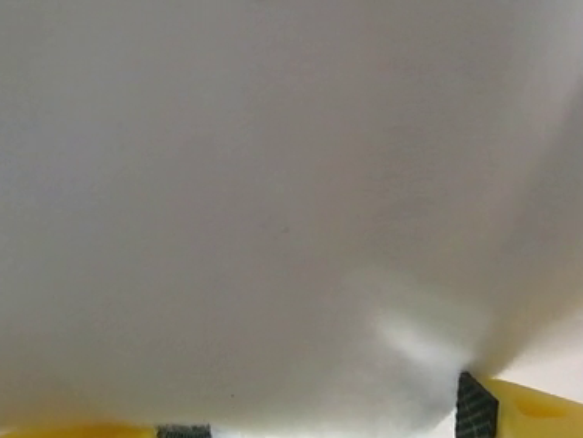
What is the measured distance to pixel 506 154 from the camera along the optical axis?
0.070 m

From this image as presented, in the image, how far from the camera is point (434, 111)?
0.066 metres

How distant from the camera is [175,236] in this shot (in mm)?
72

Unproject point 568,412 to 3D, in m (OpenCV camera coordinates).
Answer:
(0.035, 0.024, 0.076)

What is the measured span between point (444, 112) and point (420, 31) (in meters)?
0.010

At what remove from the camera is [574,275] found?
0.084 m

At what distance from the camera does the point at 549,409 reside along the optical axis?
78 mm

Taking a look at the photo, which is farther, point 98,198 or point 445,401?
point 445,401

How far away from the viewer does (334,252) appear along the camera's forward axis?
77 millimetres

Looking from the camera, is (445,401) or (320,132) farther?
(445,401)

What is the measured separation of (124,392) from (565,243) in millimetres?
61

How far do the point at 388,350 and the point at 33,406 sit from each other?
0.048 m

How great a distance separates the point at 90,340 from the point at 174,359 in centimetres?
1.1

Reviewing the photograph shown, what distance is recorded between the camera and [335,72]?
61mm

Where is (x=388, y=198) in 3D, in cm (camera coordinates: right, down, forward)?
(1.2, -0.3, 7.3)

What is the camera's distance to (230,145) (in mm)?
64

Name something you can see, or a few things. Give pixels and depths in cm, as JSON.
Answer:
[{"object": "white t-shirt", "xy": [284, 90], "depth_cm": 6.1}]

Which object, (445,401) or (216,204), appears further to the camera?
(445,401)
